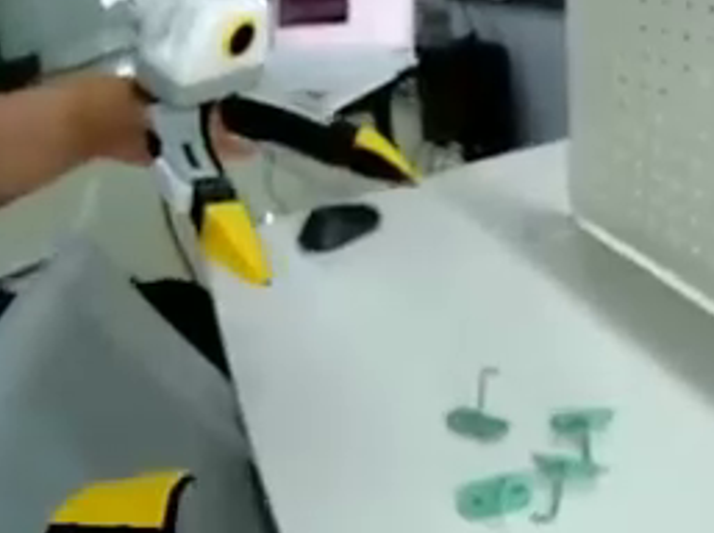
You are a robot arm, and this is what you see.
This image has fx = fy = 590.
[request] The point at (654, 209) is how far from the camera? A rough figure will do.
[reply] ~48 cm.
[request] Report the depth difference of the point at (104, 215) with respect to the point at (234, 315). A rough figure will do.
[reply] ~246 cm.
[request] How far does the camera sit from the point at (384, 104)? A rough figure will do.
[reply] ~108 cm.
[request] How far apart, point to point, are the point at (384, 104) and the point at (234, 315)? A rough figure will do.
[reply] ~64 cm.
